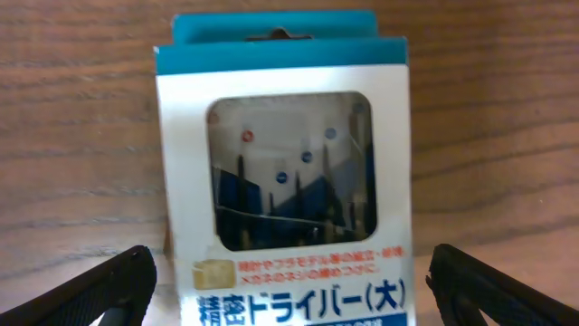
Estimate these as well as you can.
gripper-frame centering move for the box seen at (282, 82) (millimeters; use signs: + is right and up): -1, 57
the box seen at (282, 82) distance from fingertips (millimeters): 58
